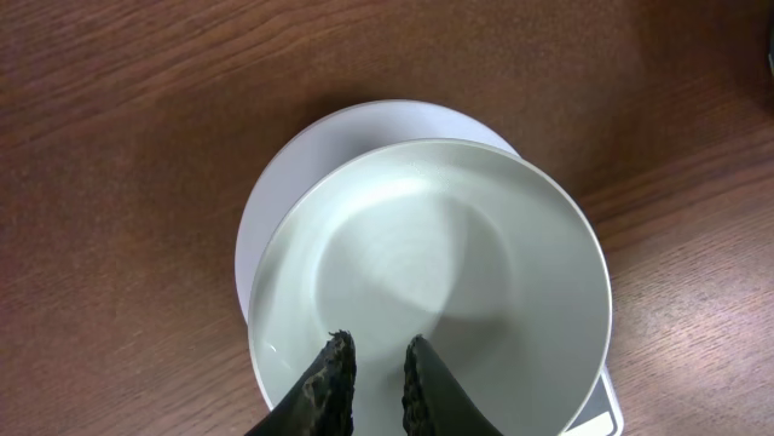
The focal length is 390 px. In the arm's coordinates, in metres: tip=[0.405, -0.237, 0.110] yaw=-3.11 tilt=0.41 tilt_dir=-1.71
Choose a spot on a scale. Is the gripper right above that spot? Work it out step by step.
Scale: pixel (375, 125)
Going straight down, the gripper lands at: (372, 287)
Offset right in the picture ~ 0.001 m
Offset up in the picture ~ 0.070 m
Picture right, in the arm's axes = (cos(yaw), sin(yaw)) = (cos(-3.11), sin(-3.11)) = (-1.000, -0.032)
Picture up, in the arm's axes = (-sin(yaw), cos(yaw)) = (0.032, -1.000)
Move = offset right * picture right + offset up * picture up = 0.001 * (-1.000, -0.032) + 0.070 * (0.032, -1.000) = (0.001, -0.070) m
Goal = tip + move = (0.405, -0.237) + (0.001, -0.070) = (0.406, -0.307) m
Distance to move = sqrt(0.001**2 + (-0.070)**2) = 0.070 m
Lined up (within 0.02 m)? 0.070 >= 0.02, so no
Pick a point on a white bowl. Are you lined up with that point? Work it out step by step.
White bowl: pixel (437, 244)
Going straight down, the gripper lands at: (372, 287)
Offset right in the picture ~ 0.029 m
Offset up in the picture ~ 0.019 m
Picture right, in the arm's axes = (cos(yaw), sin(yaw)) = (cos(-3.11), sin(-3.11)) = (-1.000, -0.032)
Picture up, in the arm's axes = (-sin(yaw), cos(yaw)) = (0.032, -1.000)
Move = offset right * picture right + offset up * picture up = 0.029 * (-1.000, -0.032) + 0.019 * (0.032, -1.000) = (-0.028, -0.020) m
Goal = tip + move = (0.405, -0.237) + (-0.028, -0.020) = (0.377, -0.257) m
Distance to move = sqrt((-0.028)**2 + (-0.020)**2) = 0.034 m
Lined up (within 0.02 m)? 0.034 >= 0.02, so no
